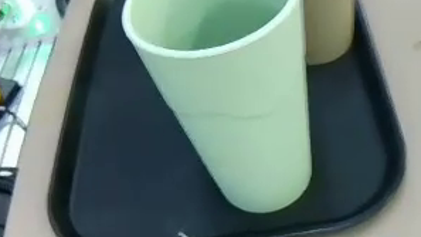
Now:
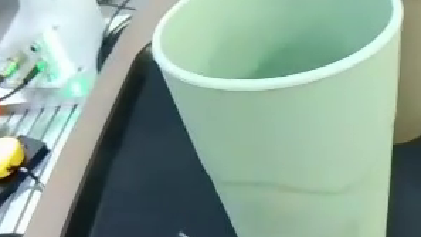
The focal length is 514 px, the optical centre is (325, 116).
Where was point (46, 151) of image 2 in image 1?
[18, 87]
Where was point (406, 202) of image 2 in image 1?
[329, 111]
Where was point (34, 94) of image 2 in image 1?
[1, 36]
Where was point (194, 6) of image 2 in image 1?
out of view
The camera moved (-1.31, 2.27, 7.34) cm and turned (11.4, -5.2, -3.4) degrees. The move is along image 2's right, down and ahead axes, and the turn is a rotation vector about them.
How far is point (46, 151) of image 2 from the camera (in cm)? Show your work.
Same point in image 1: (18, 87)
Lens distortion: too large to triangulate
Depth by eye ≈ 60.3 cm
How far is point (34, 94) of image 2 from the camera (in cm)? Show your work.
Same point in image 1: (1, 36)
Lens distortion: too large to triangulate
Depth by eye ≈ 68.6 cm
